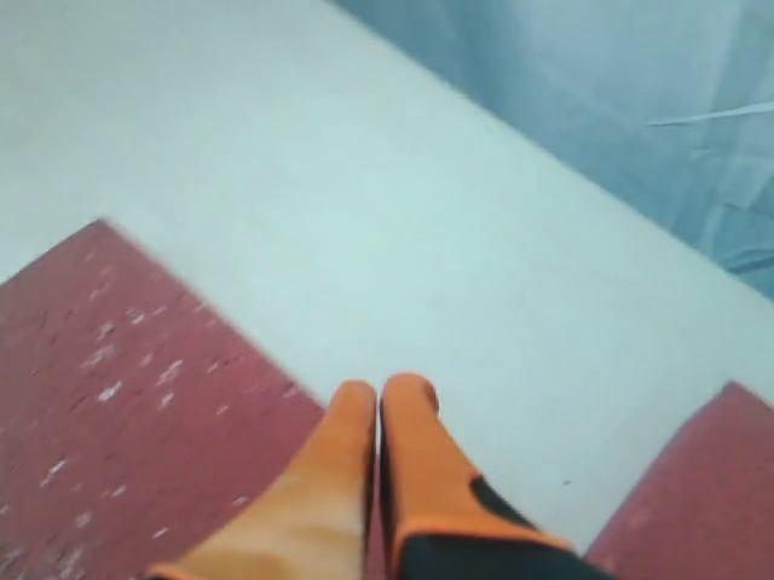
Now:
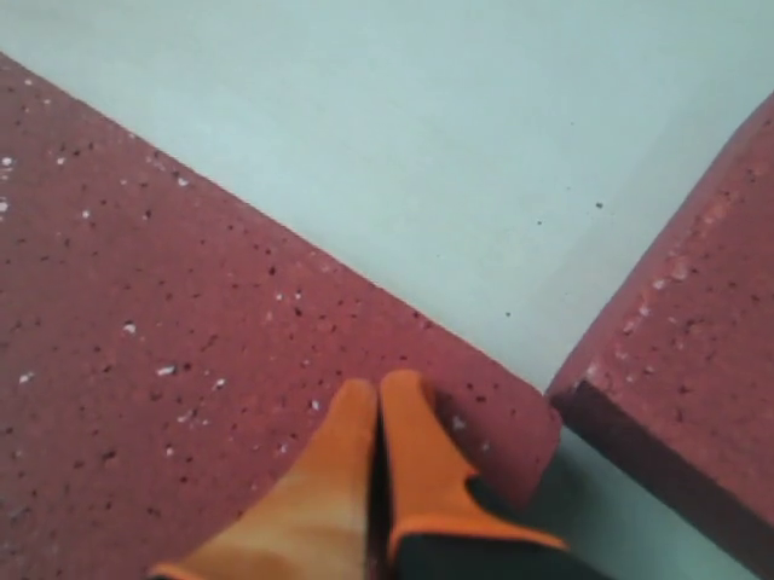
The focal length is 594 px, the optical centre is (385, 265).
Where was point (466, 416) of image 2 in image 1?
out of view
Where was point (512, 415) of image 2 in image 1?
out of view
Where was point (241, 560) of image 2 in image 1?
on the gripper
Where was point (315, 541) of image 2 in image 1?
on the gripper
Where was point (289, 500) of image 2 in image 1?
on the gripper
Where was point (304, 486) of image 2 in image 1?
on the gripper
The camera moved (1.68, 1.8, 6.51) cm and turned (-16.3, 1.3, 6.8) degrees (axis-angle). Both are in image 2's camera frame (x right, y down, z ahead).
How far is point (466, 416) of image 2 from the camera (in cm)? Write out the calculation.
In image 1: out of view, so can't triangulate
Depth ≈ 12.3 cm
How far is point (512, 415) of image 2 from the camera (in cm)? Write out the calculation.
In image 1: out of view, so can't triangulate
Depth ≈ 12.3 cm
